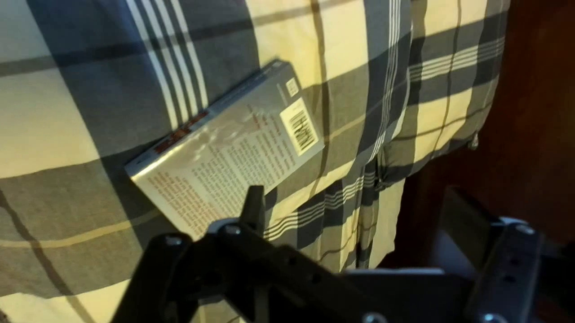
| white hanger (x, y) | not in frame |
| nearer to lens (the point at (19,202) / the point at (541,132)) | point at (19,202) |
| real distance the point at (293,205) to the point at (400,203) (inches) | 31.9 |
